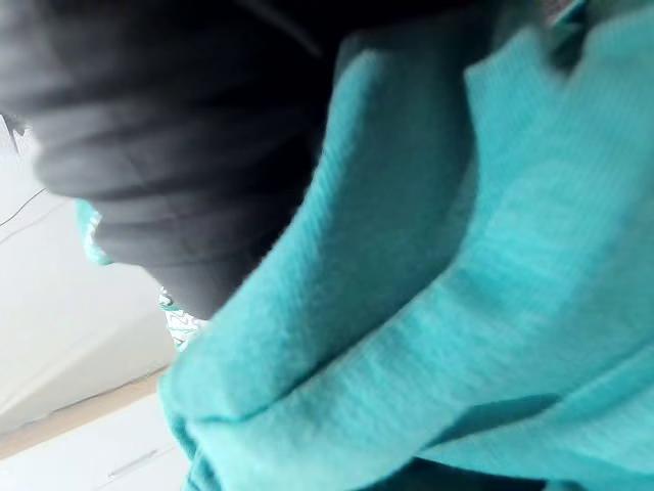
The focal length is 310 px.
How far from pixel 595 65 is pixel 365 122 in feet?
0.106

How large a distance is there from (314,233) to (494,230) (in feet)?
0.102

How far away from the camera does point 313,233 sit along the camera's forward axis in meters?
0.054

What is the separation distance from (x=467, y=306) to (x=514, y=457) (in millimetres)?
35

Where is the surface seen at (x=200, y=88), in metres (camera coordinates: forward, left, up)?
(0.048, 0.018, 0.026)

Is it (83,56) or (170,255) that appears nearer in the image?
(83,56)

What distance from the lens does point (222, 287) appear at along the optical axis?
7.3 centimetres

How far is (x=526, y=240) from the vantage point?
0.050 metres

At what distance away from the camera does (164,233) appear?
0.213 feet

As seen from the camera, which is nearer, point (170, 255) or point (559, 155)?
point (559, 155)

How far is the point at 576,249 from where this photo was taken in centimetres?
4.7

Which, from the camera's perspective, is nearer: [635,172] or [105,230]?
[635,172]

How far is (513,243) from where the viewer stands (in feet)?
0.169

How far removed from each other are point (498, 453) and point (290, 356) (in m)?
0.046

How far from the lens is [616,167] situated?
43 millimetres

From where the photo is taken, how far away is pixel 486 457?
0.204 ft

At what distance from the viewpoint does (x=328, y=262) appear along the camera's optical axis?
55 mm

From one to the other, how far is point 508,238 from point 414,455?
46 mm

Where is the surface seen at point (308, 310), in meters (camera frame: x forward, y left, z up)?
(0.056, 0.002, -0.010)

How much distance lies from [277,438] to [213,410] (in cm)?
1.6

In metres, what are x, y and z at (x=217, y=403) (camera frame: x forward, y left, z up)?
(0.066, 0.022, -0.031)
